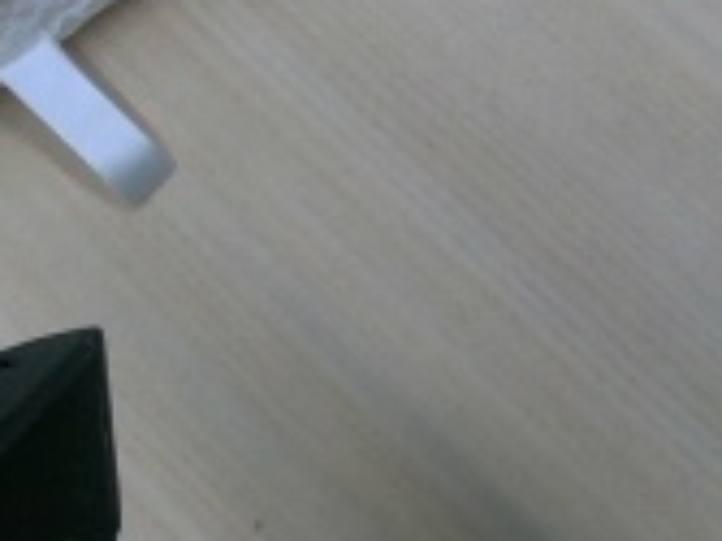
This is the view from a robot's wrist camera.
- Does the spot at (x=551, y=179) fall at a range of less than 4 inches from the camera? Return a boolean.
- False
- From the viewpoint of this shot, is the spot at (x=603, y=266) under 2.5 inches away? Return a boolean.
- False
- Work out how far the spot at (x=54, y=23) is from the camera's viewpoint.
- 6.5 inches
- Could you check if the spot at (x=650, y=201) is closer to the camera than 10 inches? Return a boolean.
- True
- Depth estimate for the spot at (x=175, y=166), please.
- 6.5 inches
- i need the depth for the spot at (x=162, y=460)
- 6.1 inches
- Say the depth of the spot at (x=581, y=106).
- 6.4 inches
